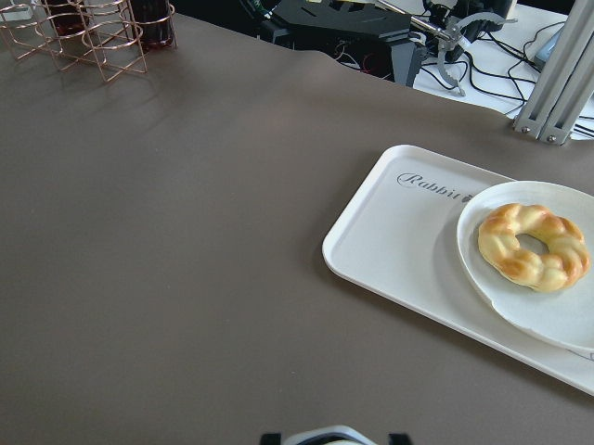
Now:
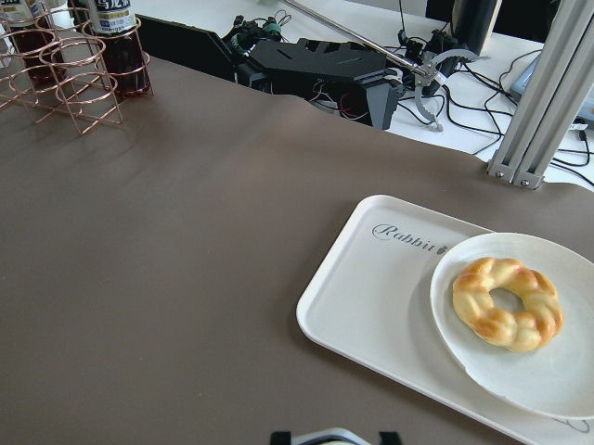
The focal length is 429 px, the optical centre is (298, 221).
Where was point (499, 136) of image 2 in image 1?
[522, 102]
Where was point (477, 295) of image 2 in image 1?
[504, 237]
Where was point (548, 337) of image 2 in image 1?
[574, 278]
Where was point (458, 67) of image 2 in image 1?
[482, 34]
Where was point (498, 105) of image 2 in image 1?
[522, 73]
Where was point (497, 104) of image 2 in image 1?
[521, 72]
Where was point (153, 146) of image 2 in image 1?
[177, 95]
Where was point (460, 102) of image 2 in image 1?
[483, 69]
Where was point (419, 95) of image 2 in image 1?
[442, 61]
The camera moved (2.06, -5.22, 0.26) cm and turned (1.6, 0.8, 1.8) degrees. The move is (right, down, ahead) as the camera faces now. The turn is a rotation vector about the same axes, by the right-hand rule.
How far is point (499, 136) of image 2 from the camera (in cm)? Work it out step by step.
Match in image 1: (522, 102)
Lens distortion: small
Corrected for the turn = (522, 102) rotated by (-1.6, -0.8, -1.8) degrees = (509, 109)
Shift in y = 109 − 136 = -27 px
Pixels from centre = 109 − 221 = -112 px
Depth = (focal length × move down − pixels from centre × move ahead) / shift = (429 × (-5.22) − (-112) × 0.26) / (-27) = (-2239.38 − (-29.12)) / (-27) = -2210.26 / (-27) = 81.9 cm
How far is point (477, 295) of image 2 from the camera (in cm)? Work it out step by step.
Match in image 1: (504, 237)
Lens distortion: small
Corrected for the turn = (504, 237) rotated by (-1.6, -0.8, -1.8) degrees = (498, 243)
Shift in y = 243 − 295 = -52 px
Pixels from centre = 243 − 221 = 22 px
Depth = (focal length × move down − pixels from centre × move ahead) / shift = (429 × (-5.22) − 22 × 0.26) / (-52) = (-2239.38 − 5.72) / (-52) = -2245.1 / (-52) = 43.2 cm
